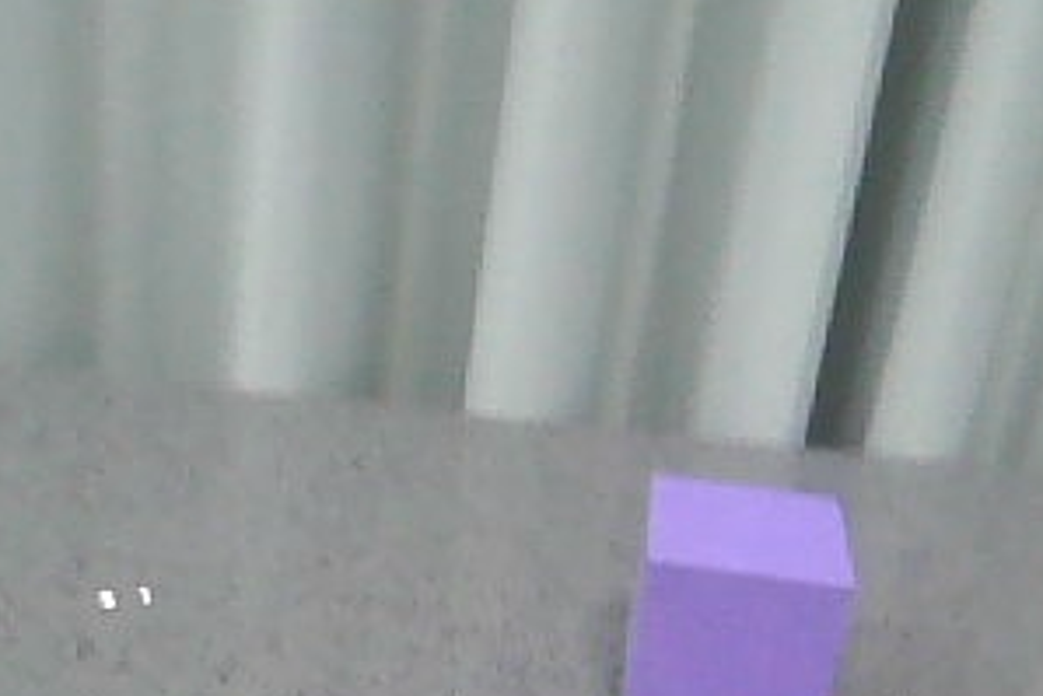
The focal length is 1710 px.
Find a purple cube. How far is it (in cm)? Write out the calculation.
Position in the image: (743, 617)
Endpoints: (637, 600), (849, 626)
Apparent span = √((849 − 637)² + (626 − 600)²) = 214 px
Real span ≈ 6.2 cm
Distance = focal length × real span / apparent span = 1710 × 6.2 / 214 = 49.5 cm
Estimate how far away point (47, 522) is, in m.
0.578
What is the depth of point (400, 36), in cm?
66.9
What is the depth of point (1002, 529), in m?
0.679
